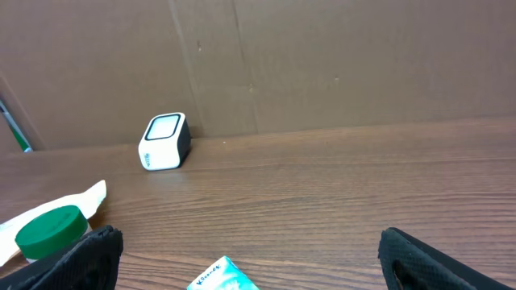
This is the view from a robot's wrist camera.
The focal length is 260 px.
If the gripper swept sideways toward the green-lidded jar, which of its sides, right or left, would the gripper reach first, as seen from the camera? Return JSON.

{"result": "right"}

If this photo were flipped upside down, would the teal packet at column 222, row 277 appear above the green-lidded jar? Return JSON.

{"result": "yes"}

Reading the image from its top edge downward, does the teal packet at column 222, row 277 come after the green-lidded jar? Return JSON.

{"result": "yes"}

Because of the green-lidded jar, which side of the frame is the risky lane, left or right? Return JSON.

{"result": "left"}

